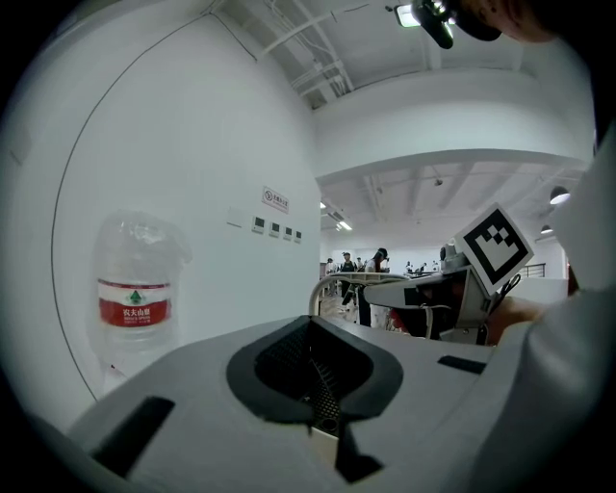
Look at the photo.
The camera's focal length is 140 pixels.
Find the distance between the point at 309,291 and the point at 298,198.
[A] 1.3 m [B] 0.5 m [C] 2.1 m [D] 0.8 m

[D]

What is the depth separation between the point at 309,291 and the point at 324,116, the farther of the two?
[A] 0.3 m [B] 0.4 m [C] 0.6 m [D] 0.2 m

[A]

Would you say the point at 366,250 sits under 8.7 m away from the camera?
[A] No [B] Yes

[B]

